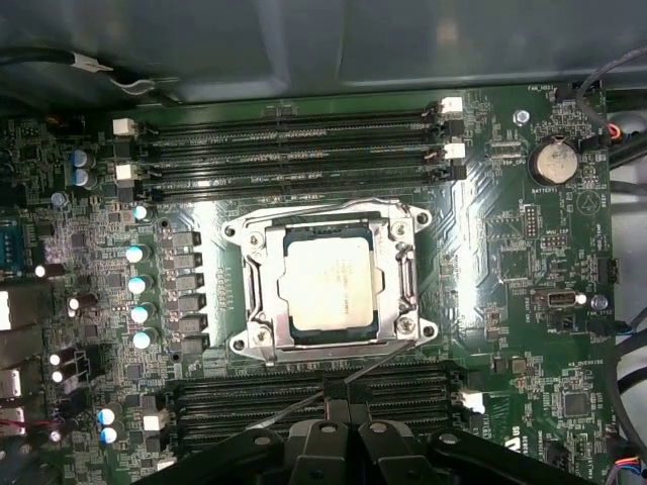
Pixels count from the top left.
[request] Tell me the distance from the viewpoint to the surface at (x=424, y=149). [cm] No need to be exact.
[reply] 19 centimeters
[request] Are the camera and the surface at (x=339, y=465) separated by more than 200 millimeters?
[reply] no
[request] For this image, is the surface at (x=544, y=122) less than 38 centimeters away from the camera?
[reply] yes
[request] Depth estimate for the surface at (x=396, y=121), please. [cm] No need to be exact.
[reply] 19 centimeters
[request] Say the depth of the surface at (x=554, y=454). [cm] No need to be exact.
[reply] 20 centimeters
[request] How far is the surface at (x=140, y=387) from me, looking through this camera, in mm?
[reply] 201 millimeters
